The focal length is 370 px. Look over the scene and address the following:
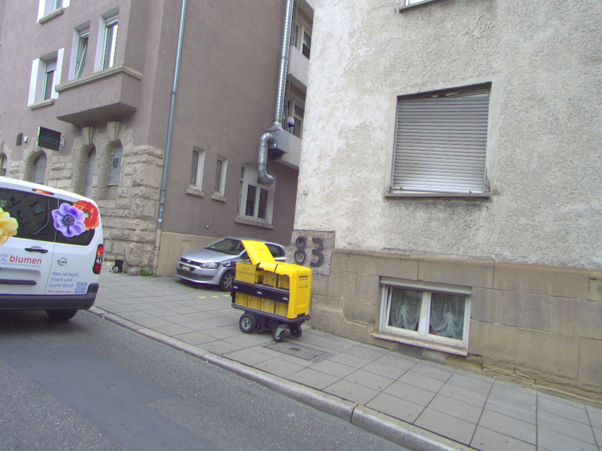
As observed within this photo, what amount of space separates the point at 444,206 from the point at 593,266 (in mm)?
2024

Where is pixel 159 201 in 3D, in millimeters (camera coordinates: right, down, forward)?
(-3939, -633, 10516)

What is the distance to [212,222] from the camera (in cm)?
1215

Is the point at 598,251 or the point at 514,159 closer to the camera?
the point at 598,251

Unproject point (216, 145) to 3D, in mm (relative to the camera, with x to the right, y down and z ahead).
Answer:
(-2722, -2482, 12194)

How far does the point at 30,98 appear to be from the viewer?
14.7 meters

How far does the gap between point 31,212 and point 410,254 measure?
6376 mm

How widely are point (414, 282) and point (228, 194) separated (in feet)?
27.2

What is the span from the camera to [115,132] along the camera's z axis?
436 inches

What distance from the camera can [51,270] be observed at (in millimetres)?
4731

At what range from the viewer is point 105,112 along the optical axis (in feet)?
36.0

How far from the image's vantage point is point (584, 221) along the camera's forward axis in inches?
187

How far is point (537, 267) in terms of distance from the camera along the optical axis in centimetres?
497

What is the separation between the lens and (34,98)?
14544 millimetres

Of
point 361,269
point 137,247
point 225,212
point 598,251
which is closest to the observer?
point 598,251

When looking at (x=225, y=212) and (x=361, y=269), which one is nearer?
(x=361, y=269)

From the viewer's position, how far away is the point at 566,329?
466cm

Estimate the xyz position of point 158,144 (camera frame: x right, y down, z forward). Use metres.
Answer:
(-3.94, -2.14, 10.46)

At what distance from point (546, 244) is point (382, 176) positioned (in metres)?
2.62

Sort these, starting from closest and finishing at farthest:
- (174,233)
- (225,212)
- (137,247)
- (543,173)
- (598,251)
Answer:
1. (598,251)
2. (543,173)
3. (137,247)
4. (174,233)
5. (225,212)

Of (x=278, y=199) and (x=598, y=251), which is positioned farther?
(x=278, y=199)

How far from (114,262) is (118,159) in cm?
304

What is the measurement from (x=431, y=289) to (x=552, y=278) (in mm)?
1616
